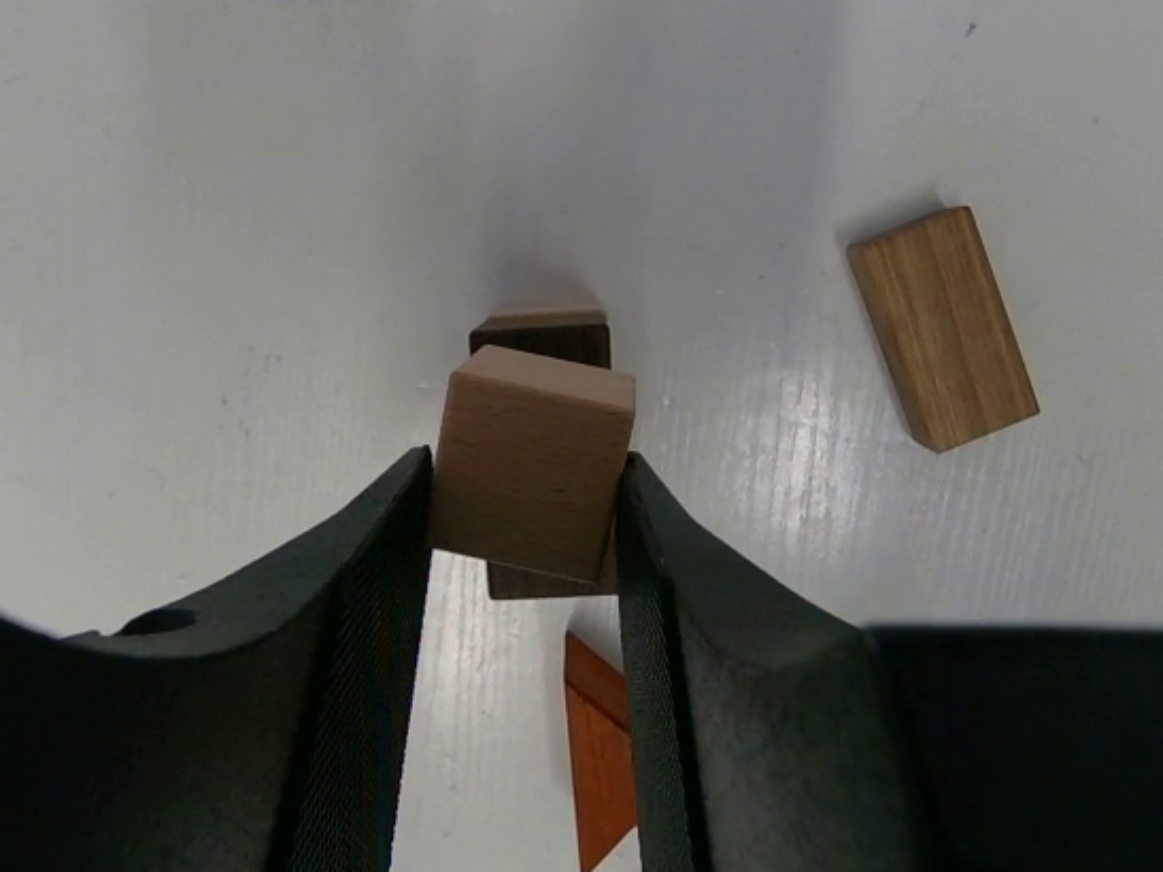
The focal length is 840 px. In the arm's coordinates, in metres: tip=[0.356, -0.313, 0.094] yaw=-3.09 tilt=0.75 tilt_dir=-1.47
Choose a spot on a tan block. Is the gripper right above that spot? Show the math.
Tan block: at (536, 432)
Spot straight below the gripper: (523, 465)
Error right in the picture ≈ 0.003 m
Error up in the picture ≈ 0.008 m
Picture right, in the arm's axes = (cos(yaw), sin(yaw)) = (cos(-3.09), sin(-3.09)) = (-0.999, -0.052)
Picture up, in the arm's axes = (-sin(yaw), cos(yaw)) = (0.052, -0.999)
Move = error right · picture right + error up · picture up = 0.003 · (-0.999, -0.052) + 0.008 · (0.052, -0.999) = (-0.003, -0.008) m
Goal = tip + move = (0.356, -0.313) + (-0.003, -0.008) = (0.353, -0.321) m
Distance to move = √((-0.003)² + (-0.008)²) = 0.009 m
Lined up (within 0.02 m)? 0.009 < 0.02, so yes
